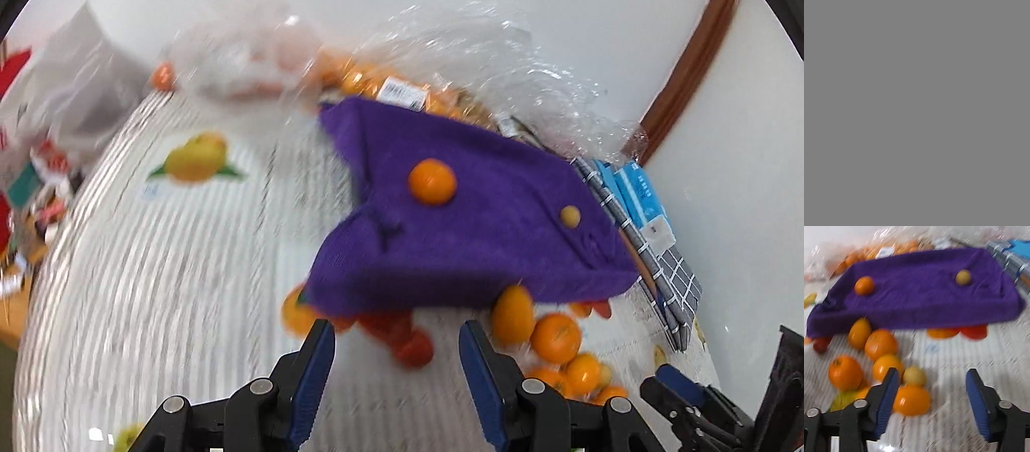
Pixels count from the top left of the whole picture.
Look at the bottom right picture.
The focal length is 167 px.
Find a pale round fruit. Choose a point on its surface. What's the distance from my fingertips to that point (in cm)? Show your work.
Where the fingertips would meet: pixel (933, 375), depth ≈ 12.9 cm
Pale round fruit: pixel (914, 376), depth ≈ 16.2 cm
Ahead = object depth − fingertip depth = 16.2 − 12.9 = 3.3 cm
Right of the fingertips ≈ -1.9 cm
Down from the fingertips ≈ 1.0 cm
Distance = √(ahead² + right² + down²) = √(3.3² + (-1.9)² + 1.0²) = 3.9 cm
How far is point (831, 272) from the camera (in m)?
0.38
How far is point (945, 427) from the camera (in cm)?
13.8
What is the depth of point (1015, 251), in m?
0.29
